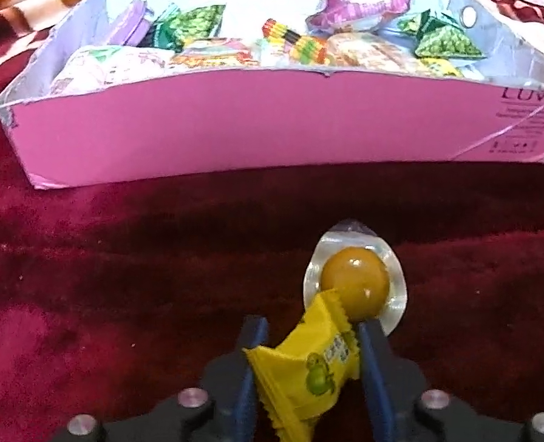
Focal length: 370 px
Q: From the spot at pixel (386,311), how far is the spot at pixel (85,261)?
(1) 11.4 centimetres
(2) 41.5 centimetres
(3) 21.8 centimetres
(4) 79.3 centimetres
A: 1
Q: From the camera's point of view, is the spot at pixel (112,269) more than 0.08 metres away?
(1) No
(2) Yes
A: 2
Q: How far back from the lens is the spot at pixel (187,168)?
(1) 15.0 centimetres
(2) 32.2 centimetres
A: 1
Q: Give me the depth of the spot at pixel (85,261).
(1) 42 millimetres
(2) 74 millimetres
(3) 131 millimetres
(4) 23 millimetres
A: 3
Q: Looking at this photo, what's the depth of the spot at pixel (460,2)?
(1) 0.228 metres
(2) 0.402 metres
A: 1
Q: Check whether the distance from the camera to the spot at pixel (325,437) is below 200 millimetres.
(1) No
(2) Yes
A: 2
